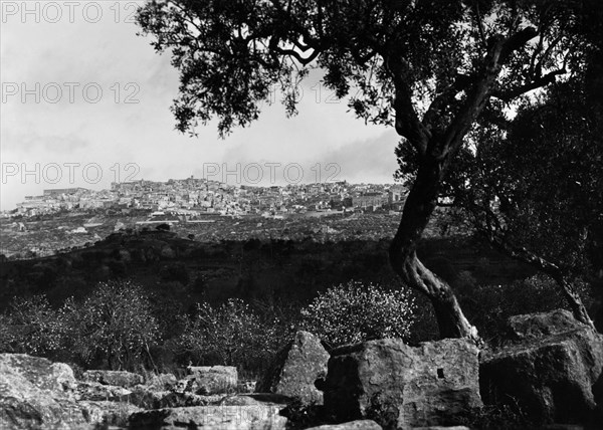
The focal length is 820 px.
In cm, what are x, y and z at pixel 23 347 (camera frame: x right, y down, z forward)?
(-1299, 618, 3850)

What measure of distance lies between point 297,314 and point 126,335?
7.71 m

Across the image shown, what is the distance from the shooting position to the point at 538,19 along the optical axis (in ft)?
78.4

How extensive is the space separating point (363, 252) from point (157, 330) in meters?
29.5

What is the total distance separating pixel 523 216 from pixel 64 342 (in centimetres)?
2149

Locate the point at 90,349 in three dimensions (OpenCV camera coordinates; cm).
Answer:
(-902, 575, 3528)

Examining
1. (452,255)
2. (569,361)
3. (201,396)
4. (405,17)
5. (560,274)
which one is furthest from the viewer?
(452,255)

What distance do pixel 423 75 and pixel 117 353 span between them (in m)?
19.7

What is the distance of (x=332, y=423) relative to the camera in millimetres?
14672

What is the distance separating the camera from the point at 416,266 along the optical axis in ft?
66.1

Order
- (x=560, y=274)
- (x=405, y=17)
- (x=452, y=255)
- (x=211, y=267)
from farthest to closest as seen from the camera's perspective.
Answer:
(x=211, y=267)
(x=452, y=255)
(x=560, y=274)
(x=405, y=17)

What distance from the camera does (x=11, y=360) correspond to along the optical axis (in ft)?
50.7

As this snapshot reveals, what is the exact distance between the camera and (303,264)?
202 ft

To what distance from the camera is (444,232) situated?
98.1 feet

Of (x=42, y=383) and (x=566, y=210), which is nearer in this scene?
(x=42, y=383)

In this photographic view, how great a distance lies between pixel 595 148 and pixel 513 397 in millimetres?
13425

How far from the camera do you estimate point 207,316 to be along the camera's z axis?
36.8 m

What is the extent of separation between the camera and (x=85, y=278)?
68.5m

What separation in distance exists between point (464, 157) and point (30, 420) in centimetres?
1788

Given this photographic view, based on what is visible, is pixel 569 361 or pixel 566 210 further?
pixel 566 210

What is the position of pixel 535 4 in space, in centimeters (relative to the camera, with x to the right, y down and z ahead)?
(620, -559, 2184)

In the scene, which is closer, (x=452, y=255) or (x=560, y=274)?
(x=560, y=274)

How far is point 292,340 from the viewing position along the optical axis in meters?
19.0
